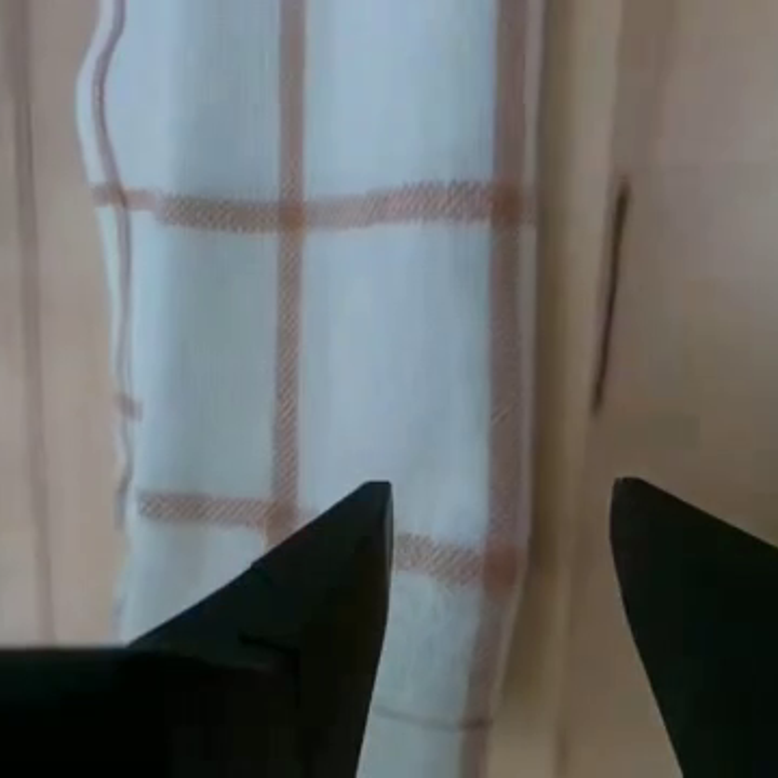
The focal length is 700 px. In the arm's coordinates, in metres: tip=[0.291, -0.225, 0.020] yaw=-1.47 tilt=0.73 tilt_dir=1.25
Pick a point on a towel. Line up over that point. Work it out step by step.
Towel: pixel (325, 325)
Spot straight below the gripper: (572, 498)
Error right in the image ~ -0.058 m
Error up in the image ~ 0.032 m
Image right, in the arm's axes = (cos(yaw), sin(yaw)) = (cos(-1.47), sin(-1.47)) = (0.101, -0.995)
Image up, in the arm's axes = (-sin(yaw), cos(yaw)) = (0.995, 0.101)
Move = error right * image right + error up * image up = -0.058 * (0.101, -0.995) + 0.032 * (0.995, 0.101) = (0.026, 0.061) m
Target = tip + move = (0.291, -0.225) + (0.026, 0.061) = (0.317, -0.164) m
Distance to move = sqrt(0.026**2 + 0.061**2) = 0.066 m
Lined up already (within 0.02 m)? 0.066 >= 0.02, so no
